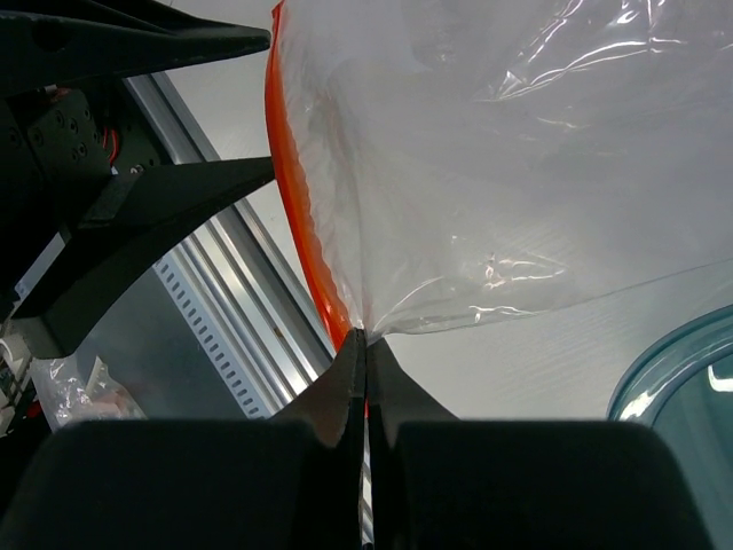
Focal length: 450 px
What is the depth value of the point at [129, 65] in inches? 5.5 inches
What is the depth value of the point at [6, 292] in inches? 6.0 inches
What is the depth value of the point at [418, 143] in inches? 10.9 inches
What is the depth value of the point at [171, 517] in inches? 1.1 inches
What is the depth value of the point at [109, 229] in inches? 6.8 inches
What is the depth value of the point at [76, 332] in inches? 6.0 inches
What's the camera's distance to the point at [569, 86] in inches? 9.0 inches
